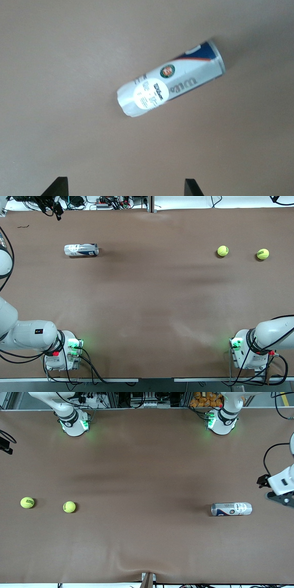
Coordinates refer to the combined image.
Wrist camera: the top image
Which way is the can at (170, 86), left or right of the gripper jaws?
right
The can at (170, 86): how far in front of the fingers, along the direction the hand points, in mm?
222 mm
